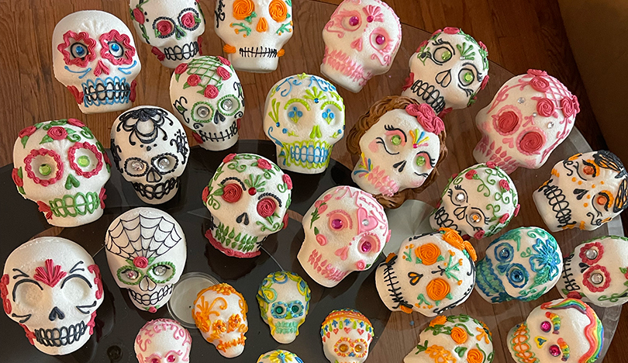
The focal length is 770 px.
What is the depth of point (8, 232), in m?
0.82
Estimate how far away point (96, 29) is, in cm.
76.4
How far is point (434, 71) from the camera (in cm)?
83.9
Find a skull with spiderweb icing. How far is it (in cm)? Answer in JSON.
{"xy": [146, 255], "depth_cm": 71.7}
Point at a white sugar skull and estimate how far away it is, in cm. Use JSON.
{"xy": [62, 171], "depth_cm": 72.0}
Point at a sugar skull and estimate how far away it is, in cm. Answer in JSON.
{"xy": [397, 149], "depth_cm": 78.8}
